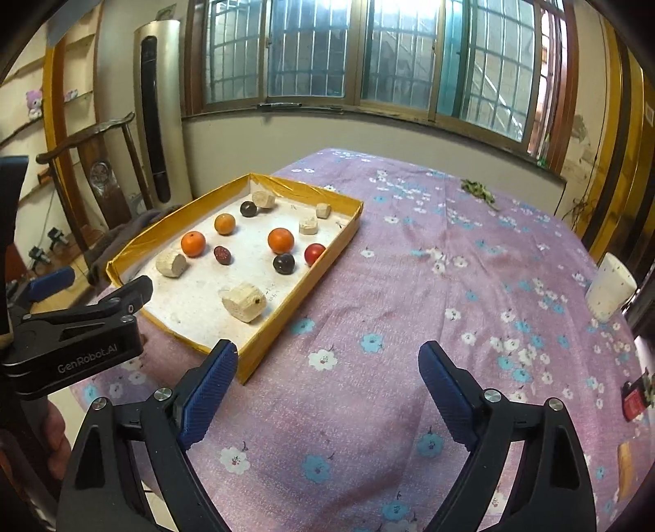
(1) Could you estimate how far pixel (407,183) is from the camera?
Solution: 23.0 inches
(2) Check: pixel (418,122) nearer than 20 inches to camera?
Solution: no
(3) Check whether the distance from the camera to pixel (455,161) exceeds 19 inches.
Solution: yes
(4) the camera and pixel (500,332) less than 15 inches apart?
Solution: yes
